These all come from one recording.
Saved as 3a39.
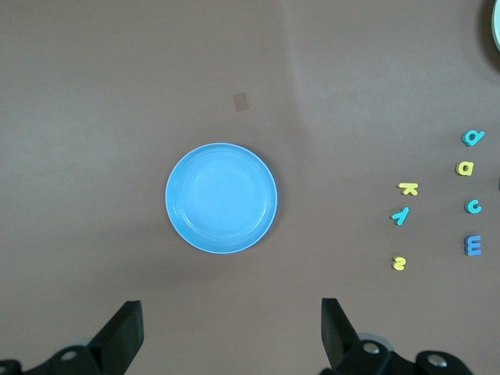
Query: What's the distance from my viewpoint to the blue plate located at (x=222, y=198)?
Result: 55.3 cm.
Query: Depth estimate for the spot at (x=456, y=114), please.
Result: 53.1 cm.
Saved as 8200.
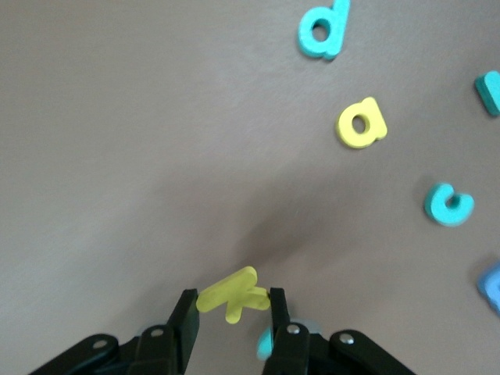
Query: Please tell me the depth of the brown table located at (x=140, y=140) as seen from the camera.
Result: 18.0 cm.
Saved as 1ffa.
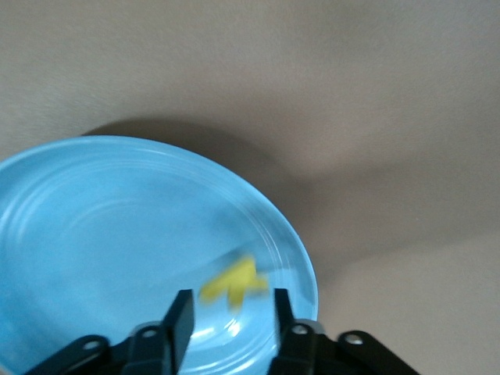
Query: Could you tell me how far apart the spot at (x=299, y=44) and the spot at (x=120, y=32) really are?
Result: 7.9 cm.
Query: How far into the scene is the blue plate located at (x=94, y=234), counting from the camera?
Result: 16.8 cm.
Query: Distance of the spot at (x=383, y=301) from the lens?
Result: 19.2 cm.
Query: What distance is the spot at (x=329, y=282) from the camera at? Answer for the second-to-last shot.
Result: 19.3 cm.
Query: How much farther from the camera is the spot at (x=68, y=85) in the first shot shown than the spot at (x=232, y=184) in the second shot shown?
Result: 35.6 cm.
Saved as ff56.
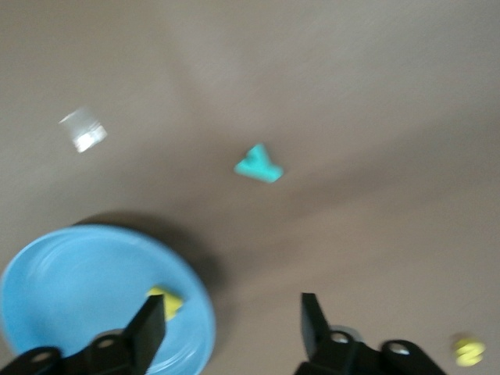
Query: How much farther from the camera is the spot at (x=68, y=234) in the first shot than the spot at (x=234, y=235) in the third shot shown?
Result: 40.7 cm.
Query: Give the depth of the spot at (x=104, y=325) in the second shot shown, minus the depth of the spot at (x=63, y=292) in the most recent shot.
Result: -9.3 cm.
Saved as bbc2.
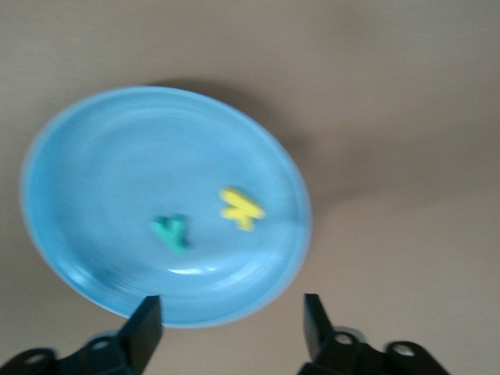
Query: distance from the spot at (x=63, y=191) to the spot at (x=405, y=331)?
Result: 33.1 cm.
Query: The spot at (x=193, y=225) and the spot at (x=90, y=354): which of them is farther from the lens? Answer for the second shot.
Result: The spot at (x=193, y=225).
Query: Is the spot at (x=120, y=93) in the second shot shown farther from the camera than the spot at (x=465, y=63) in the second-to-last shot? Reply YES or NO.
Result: NO.
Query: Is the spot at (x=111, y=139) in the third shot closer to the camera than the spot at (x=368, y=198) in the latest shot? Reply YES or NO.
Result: YES.
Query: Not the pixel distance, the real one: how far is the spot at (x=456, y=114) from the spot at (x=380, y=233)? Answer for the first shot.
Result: 24.9 cm.
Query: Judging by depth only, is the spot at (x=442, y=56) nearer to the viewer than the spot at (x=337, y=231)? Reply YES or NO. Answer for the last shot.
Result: YES.
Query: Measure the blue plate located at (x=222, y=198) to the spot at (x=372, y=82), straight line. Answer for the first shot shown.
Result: 33.6 cm.
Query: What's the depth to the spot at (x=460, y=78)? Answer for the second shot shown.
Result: 17.4 cm.
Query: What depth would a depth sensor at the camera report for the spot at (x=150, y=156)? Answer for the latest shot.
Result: 21.1 cm.
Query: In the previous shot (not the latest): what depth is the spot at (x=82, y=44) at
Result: 23.0 cm.
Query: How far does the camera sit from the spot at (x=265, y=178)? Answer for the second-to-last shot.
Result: 25.6 cm.
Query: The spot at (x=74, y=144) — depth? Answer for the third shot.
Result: 12.8 cm.
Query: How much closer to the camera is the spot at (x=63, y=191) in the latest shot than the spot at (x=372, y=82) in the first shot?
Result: 31.3 cm.
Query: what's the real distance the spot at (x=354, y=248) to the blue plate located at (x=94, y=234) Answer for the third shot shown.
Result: 14.8 cm.
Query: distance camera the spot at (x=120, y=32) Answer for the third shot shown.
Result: 13.3 cm.
